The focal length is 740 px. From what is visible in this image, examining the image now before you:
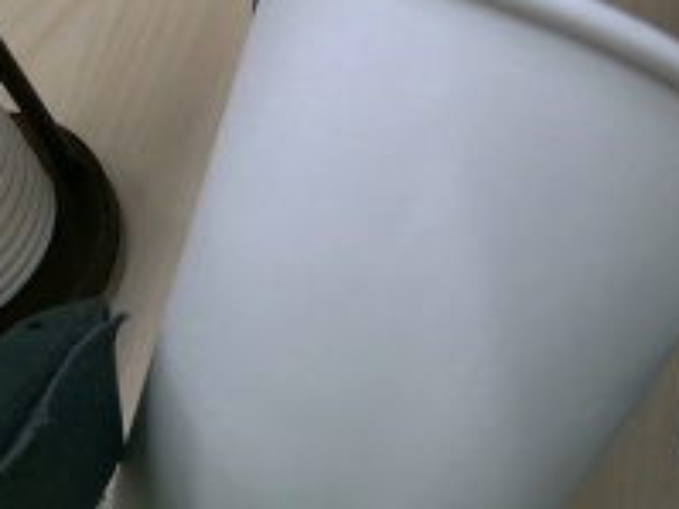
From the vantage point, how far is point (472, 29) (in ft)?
0.21

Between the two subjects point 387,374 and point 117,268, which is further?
point 117,268

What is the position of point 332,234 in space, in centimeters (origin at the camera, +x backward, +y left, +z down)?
(-7.1, 0.1, -0.2)

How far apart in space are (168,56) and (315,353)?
0.23 meters

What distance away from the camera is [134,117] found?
0.847ft

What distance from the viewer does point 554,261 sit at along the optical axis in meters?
0.07

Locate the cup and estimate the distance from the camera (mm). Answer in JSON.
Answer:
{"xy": [424, 343], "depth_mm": 69}

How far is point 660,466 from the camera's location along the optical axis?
17.2cm

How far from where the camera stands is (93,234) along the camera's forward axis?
21.6cm

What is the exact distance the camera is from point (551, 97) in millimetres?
63

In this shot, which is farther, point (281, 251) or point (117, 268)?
point (117, 268)

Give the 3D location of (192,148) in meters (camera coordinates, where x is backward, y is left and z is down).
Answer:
(-0.247, 0.049, -0.035)

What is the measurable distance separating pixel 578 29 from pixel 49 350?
0.06m

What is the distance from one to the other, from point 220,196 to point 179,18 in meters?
0.23

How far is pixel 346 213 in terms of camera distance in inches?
2.74

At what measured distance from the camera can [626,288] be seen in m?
0.08

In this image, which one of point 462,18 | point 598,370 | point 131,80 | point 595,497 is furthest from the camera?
point 131,80
